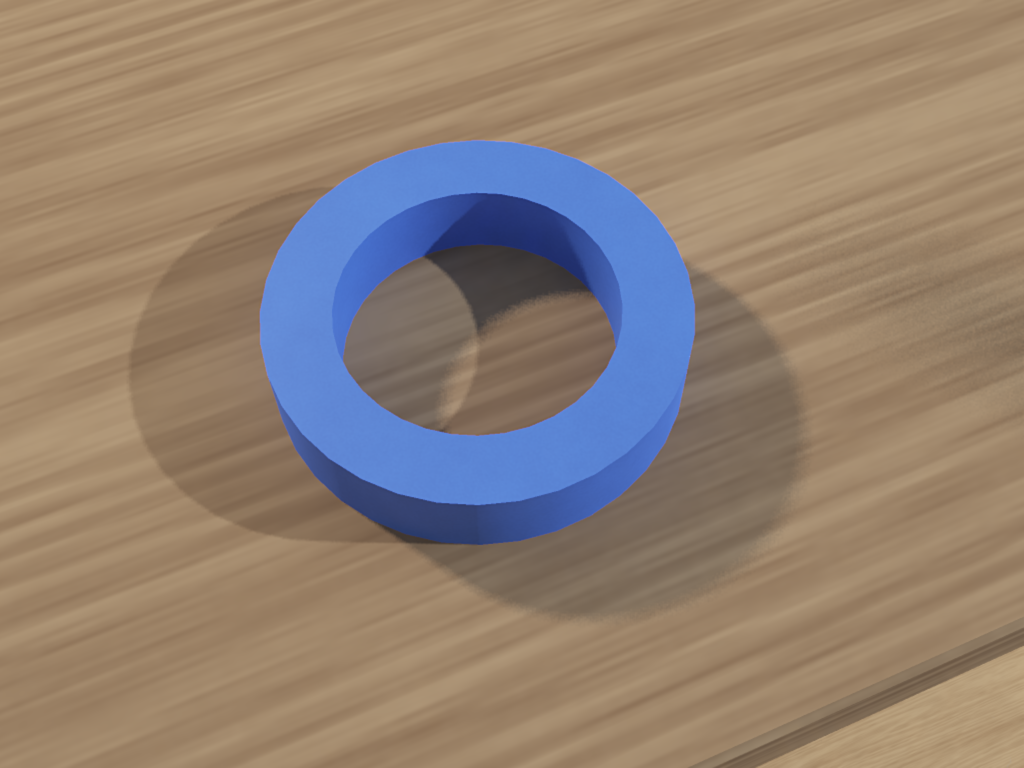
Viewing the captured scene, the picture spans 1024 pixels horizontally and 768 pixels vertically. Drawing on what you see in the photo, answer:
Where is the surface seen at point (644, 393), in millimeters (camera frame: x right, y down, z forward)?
(33, 2, 332)

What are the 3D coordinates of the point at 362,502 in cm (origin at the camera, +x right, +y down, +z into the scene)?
(-3.8, 3.0, 33.5)

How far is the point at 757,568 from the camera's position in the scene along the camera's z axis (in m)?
0.334

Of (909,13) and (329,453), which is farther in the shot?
(909,13)

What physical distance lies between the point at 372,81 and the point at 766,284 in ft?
0.462

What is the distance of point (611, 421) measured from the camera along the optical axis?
32.8cm

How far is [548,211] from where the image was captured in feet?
1.194

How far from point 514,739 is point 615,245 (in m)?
0.131

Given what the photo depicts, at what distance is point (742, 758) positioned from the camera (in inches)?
12.49

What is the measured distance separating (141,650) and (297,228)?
0.118 m

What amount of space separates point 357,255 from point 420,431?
0.194ft

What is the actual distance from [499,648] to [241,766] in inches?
2.63

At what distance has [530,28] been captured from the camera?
42.9 cm

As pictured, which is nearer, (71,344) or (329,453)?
(329,453)

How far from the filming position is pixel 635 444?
0.325m

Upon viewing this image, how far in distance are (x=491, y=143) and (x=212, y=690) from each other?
166mm

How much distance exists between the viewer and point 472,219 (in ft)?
1.231

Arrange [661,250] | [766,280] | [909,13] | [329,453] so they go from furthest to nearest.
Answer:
1. [909,13]
2. [766,280]
3. [661,250]
4. [329,453]

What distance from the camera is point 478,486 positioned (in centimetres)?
32.0

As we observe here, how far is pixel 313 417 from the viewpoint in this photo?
330 millimetres

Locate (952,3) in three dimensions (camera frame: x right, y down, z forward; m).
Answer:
(0.144, -0.125, 0.434)

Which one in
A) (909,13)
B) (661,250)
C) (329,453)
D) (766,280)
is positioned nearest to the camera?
(329,453)

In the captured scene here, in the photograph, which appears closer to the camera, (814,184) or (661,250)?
(661,250)
